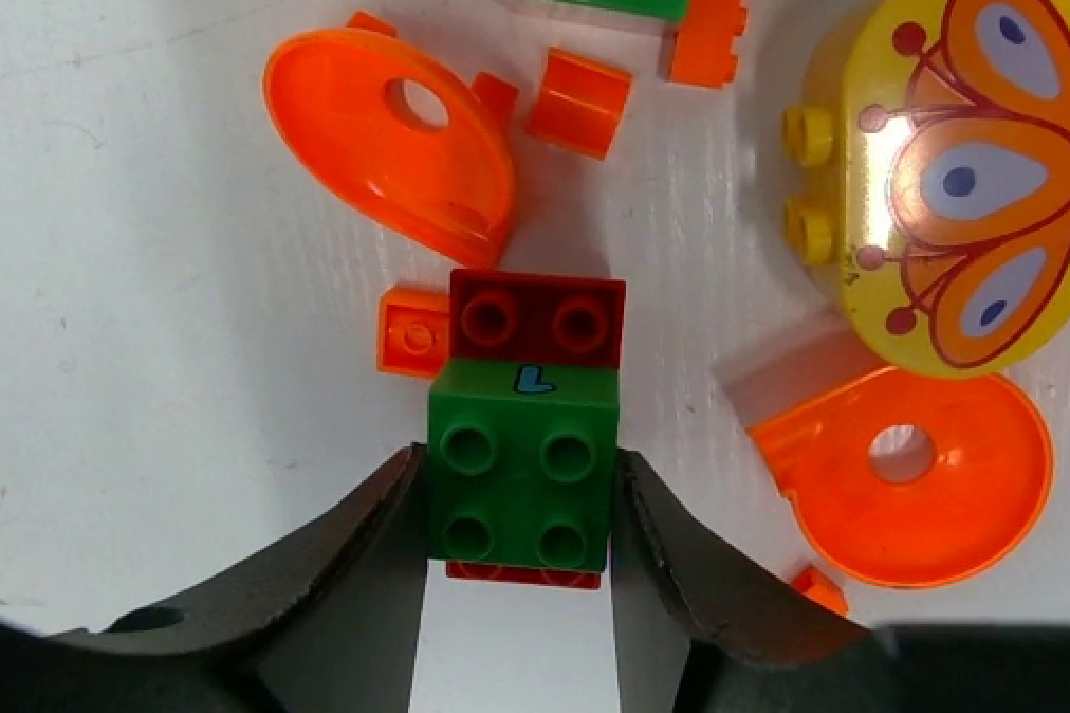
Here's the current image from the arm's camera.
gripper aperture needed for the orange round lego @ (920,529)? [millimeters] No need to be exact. 48 mm
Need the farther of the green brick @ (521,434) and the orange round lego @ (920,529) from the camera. I'd go with the orange round lego.
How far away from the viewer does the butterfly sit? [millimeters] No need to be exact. I'd estimate 125 mm.
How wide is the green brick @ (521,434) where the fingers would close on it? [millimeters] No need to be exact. Best guess: 30 mm.
